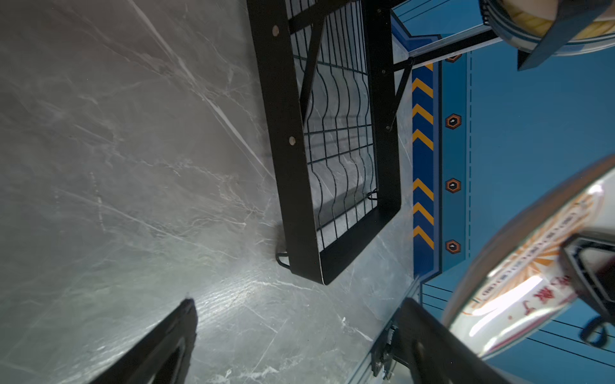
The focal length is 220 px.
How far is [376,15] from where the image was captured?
1.271 ft

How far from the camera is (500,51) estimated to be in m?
0.619

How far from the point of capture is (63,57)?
0.465 feet

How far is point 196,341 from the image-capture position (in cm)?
21.0

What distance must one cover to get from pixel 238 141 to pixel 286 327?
0.800 ft

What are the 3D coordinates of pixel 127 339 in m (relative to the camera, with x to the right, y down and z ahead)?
(-0.137, 0.112, 0.170)

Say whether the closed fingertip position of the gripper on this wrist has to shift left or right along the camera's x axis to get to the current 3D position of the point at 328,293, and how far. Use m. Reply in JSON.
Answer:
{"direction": "right", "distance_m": 0.048}

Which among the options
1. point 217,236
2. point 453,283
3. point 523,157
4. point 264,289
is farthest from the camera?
point 453,283

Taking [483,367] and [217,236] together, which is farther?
[217,236]

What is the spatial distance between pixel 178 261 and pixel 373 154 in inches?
16.50

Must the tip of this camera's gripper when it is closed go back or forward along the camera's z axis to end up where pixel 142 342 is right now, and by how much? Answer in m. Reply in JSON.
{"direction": "back", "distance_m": 0.028}

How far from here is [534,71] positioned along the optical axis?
22.78 inches

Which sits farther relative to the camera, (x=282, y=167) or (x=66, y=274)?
(x=282, y=167)

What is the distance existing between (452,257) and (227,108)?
84.5 cm

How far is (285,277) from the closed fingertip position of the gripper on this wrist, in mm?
212

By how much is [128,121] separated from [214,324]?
195mm

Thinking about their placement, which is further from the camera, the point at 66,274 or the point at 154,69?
the point at 154,69

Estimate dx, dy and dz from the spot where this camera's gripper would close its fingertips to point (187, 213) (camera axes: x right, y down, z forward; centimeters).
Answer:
(-10.6, -2.8, 10.6)

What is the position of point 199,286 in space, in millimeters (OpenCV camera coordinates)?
(-99, 90, 211)

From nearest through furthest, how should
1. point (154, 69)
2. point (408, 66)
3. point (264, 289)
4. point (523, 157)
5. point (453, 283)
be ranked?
point (154, 69) → point (264, 289) → point (408, 66) → point (523, 157) → point (453, 283)

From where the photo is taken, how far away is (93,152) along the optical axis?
0.504 feet

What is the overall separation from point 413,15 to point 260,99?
1.819 feet

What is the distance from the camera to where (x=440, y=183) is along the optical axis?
2.440ft

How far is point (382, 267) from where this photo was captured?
55.2 cm

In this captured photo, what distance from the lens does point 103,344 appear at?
160 mm

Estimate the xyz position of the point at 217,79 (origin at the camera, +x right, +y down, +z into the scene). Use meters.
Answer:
(-0.084, -0.105, 0.220)

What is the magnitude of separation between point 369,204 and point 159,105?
0.414m
